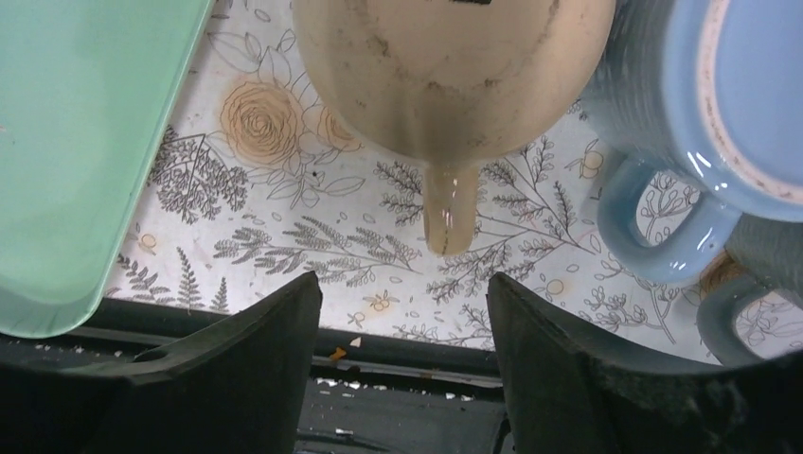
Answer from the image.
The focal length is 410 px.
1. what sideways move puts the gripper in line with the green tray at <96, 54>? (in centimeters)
For the green tray at <96, 54>: 13.9 centimeters left.
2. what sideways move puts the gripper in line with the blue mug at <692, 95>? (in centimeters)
For the blue mug at <692, 95>: 7.8 centimeters right.
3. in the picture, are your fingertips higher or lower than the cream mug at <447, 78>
The fingertips are lower in the picture.
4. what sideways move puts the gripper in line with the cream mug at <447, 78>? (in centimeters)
For the cream mug at <447, 78>: 1.2 centimeters right.
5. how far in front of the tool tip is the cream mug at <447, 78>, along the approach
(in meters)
About 0.015 meters.
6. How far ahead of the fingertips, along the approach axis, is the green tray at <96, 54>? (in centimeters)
Around 9.7 centimeters to go.
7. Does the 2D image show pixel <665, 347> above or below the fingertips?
Pixel <665, 347> appears below the fingertips in the 2D image.
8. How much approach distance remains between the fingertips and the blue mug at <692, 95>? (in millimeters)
Something like 16 millimeters.
